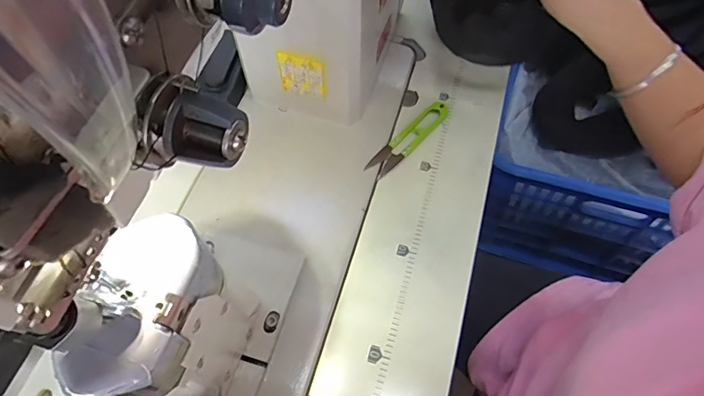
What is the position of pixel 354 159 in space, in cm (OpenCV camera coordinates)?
(0.3, -4.2, 49.9)

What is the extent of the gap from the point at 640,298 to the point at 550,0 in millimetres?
260

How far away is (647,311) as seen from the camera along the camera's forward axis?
29.6 cm

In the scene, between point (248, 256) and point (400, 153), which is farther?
point (400, 153)

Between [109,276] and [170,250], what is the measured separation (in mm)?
32

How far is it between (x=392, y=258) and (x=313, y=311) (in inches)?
3.51

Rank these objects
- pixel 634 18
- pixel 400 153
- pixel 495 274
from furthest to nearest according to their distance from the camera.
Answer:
pixel 495 274
pixel 400 153
pixel 634 18

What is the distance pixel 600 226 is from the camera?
2.327ft

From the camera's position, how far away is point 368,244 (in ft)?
1.484

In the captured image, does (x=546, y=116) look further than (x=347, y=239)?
Yes

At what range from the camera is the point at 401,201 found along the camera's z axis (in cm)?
47.1

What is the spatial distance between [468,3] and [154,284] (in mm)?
384

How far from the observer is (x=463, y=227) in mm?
437

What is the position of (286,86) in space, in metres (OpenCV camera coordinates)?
(-0.068, -0.118, 0.480)

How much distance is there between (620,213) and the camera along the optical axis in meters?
0.658

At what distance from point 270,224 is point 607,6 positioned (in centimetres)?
36.5

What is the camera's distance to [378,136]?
20.12 inches

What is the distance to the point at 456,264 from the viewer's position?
422mm

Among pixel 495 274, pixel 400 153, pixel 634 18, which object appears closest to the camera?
pixel 634 18

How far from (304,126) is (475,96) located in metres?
0.203

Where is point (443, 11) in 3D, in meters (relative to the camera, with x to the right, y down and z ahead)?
(0.100, -0.203, 0.487)

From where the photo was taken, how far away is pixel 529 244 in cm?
85.1
